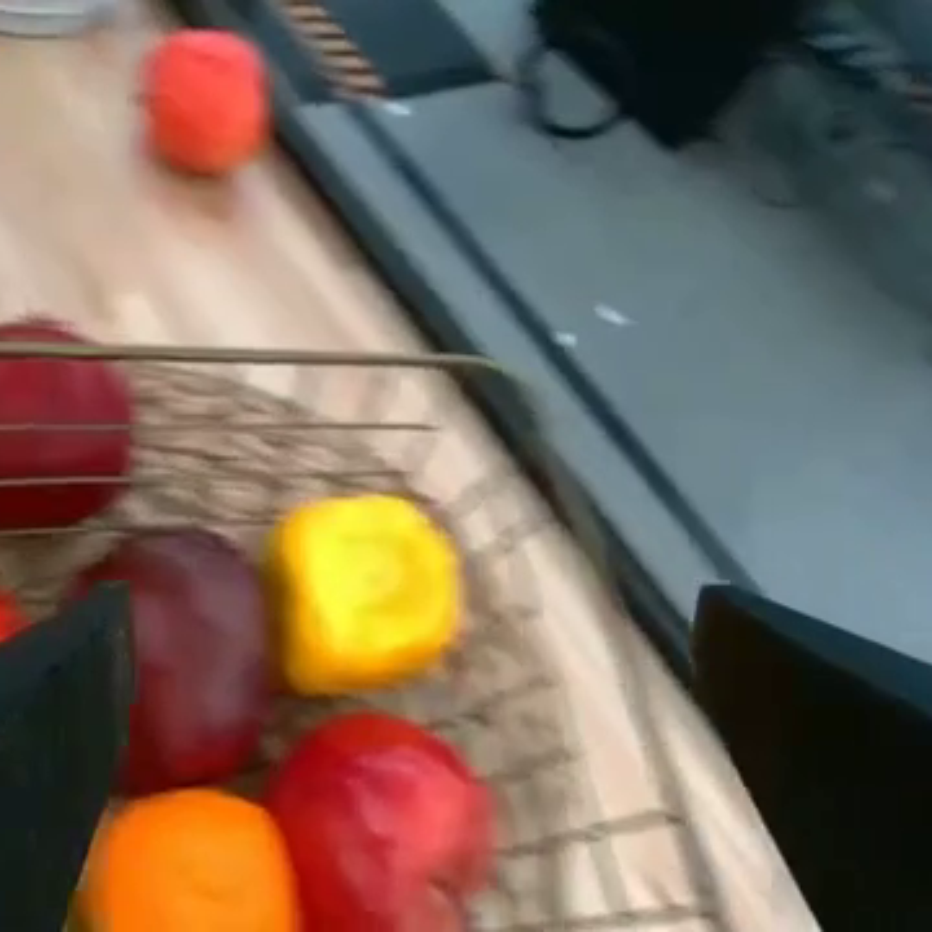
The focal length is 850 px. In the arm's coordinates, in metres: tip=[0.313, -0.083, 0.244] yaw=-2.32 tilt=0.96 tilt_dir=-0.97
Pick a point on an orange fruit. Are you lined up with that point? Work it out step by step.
Orange fruit: pixel (187, 865)
Going straight down, the gripper lands at: (216, 834)
Offset right in the image ≈ -0.007 m
Offset up in the image ≈ -0.008 m
Image right, in the arm's axes = (cos(yaw), sin(yaw)) = (cos(-2.32), sin(-2.32)) = (-0.681, -0.732)
Image up, in the arm's axes = (-sin(yaw), cos(yaw)) = (0.732, -0.681)
Move = offset right × image right + offset up × image up = -0.007 × (-0.681, -0.732) + (-0.008) × (0.732, -0.681) = (-0.001, 0.011) m
New position = tip + move = (0.313, -0.083) + (-0.001, 0.011) = (0.312, -0.072) m
Distance to move = √((-0.001)² + 0.011²) = 0.011 m
Lined up (within 0.02 m)? 0.011 < 0.02, so yes
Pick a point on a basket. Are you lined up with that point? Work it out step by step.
Basket: pixel (244, 451)
Going straight down, the gripper lands at: (216, 834)
Offset right in the image ≈ 0.010 m
Offset up in the image ≈ 0.184 m
Image right, in the arm's axes = (cos(yaw), sin(yaw)) = (cos(-2.32), sin(-2.32)) = (-0.681, -0.732)
Image up, in the arm's axes = (-sin(yaw), cos(yaw)) = (0.732, -0.681)
Move = offset right × image right + offset up × image up = 0.010 × (-0.681, -0.732) + 0.184 × (0.732, -0.681) = (0.128, -0.133) m
New position = tip + move = (0.313, -0.083) + (0.128, -0.133) = (0.441, -0.216) m
Distance to move = √(0.128² + (-0.133)²) = 0.185 m
Lined up (within 0.02 m)? 0.185 ≥ 0.02, so no
